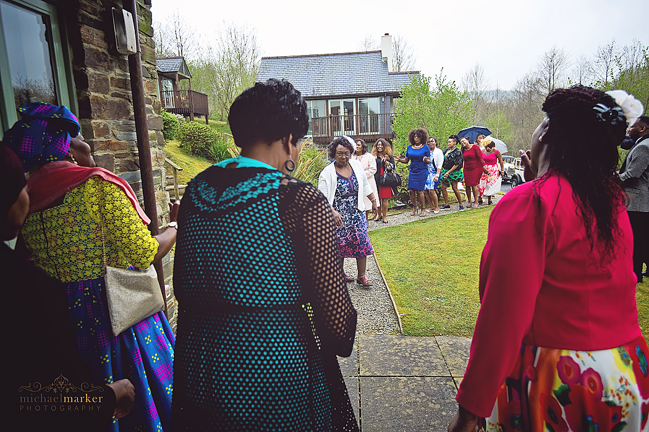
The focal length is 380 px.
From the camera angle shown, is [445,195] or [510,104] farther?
[510,104]

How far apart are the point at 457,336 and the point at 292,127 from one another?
322 cm

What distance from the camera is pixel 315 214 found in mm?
1247

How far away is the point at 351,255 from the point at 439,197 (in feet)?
29.1

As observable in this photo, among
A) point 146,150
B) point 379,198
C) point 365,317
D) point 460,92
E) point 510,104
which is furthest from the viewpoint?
point 510,104

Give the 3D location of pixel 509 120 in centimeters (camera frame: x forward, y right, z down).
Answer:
(4200, 2025, -1052)

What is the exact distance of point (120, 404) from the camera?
1466 mm

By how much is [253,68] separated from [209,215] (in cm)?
3046

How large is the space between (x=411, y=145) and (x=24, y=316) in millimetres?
9373

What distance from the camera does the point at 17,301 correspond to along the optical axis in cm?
99

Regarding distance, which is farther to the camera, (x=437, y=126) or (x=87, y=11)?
(x=437, y=126)

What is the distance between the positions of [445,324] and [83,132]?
383 centimetres

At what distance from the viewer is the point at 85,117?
2814mm

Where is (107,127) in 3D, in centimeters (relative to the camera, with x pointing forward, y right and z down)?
(298, -169, -69)

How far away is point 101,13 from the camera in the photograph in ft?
9.53

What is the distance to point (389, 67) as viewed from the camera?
28.7 m

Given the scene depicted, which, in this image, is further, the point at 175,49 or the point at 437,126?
the point at 175,49

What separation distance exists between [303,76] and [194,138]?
47.0ft

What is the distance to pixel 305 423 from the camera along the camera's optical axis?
1.26 m

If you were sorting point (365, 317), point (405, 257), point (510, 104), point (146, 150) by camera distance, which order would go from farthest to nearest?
point (510, 104)
point (405, 257)
point (365, 317)
point (146, 150)

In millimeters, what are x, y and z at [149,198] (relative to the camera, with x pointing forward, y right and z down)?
(3301, -1506, -149)

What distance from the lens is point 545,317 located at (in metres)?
1.40

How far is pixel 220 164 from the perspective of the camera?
1402 millimetres
